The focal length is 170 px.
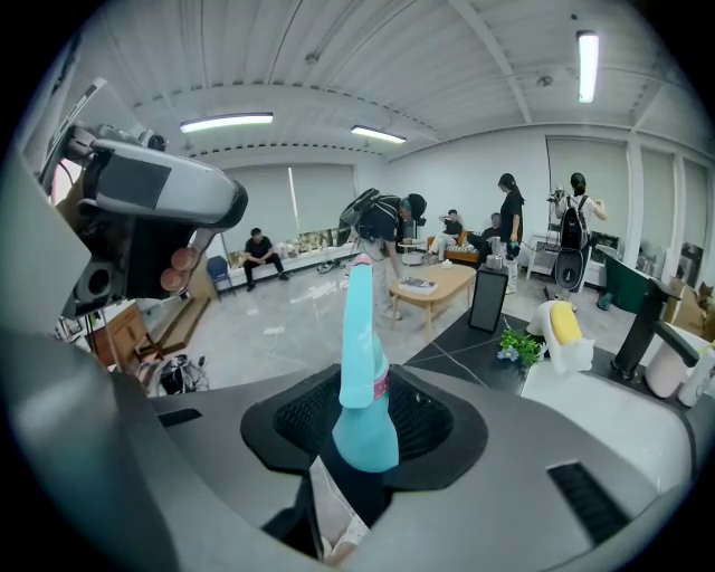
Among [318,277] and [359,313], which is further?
[318,277]

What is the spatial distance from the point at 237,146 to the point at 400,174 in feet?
12.367

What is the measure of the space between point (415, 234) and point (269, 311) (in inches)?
132.37

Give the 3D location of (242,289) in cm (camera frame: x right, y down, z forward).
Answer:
(-242.6, 10.8, 297.8)

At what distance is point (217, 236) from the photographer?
272.8 centimetres

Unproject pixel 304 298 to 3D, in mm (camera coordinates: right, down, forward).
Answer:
(-870, 211, 2402)

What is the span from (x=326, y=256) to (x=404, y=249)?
1813 millimetres

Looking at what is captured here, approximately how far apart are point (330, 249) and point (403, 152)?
3.016m

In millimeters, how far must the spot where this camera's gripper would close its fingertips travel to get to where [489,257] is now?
326

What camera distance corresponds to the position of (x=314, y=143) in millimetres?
2937

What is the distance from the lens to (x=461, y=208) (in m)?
2.999

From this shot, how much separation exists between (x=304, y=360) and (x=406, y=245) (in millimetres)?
2728

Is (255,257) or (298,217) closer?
(255,257)

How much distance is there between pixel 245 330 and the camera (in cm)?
172.3

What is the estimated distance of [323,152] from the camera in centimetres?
324.6

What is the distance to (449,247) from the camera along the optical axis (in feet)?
9.912

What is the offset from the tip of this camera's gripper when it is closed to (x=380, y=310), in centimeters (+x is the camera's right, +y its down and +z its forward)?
(17.6, 20.3, 156.9)

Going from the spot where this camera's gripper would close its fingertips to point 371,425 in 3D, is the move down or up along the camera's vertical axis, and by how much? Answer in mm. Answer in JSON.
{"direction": "down", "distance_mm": 36}

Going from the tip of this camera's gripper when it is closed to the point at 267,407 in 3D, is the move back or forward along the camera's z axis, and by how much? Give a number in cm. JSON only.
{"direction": "back", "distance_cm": 5.1}

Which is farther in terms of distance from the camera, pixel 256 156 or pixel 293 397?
pixel 256 156

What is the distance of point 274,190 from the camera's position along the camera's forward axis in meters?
3.118

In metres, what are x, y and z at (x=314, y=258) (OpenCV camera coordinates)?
(-1.137, -0.601, 3.801)

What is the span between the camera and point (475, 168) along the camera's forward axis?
252.1cm

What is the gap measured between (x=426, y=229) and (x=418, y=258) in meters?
1.100

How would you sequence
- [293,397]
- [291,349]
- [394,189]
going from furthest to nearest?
1. [394,189]
2. [291,349]
3. [293,397]

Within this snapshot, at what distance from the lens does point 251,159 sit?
8.579ft

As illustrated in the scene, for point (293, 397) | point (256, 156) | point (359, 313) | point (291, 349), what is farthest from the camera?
point (256, 156)
